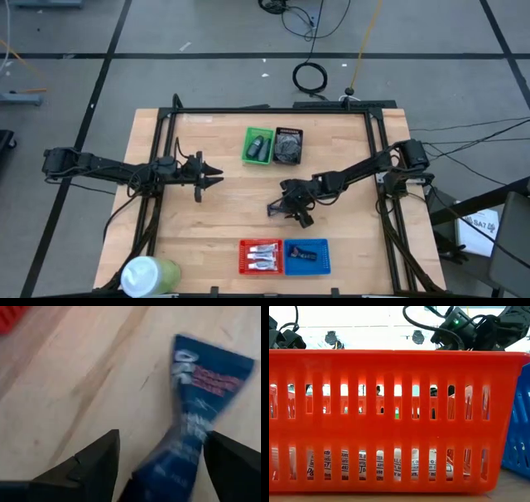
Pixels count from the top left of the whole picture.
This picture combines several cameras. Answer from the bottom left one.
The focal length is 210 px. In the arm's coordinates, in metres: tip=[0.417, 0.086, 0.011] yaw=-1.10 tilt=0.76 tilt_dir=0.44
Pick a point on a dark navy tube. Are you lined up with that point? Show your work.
Dark navy tube: pixel (201, 380)
Going straight down, the gripper lands at: (158, 440)
Gap right in the image ≈ 0.019 m
Gap up in the image ≈ 0.025 m
Image right, in the arm's axes = (cos(yaw), sin(yaw)) = (cos(-1.10), sin(-1.10)) = (0.454, -0.891)
Image up, in the arm's axes = (-sin(yaw), cos(yaw)) = (0.891, 0.454)
Move = gap right * image right + gap up * image up = 0.019 * (0.454, -0.891) + 0.025 * (0.891, 0.454) = (0.031, -0.006) m
Target = tip + move = (0.417, 0.086) + (0.031, -0.006) = (0.448, 0.080) m
Length of the move = sqrt(0.031^2 + (-0.006)^2) = 0.032 m
Lined up (within 0.02 m)? 0.032 >= 0.02, so no
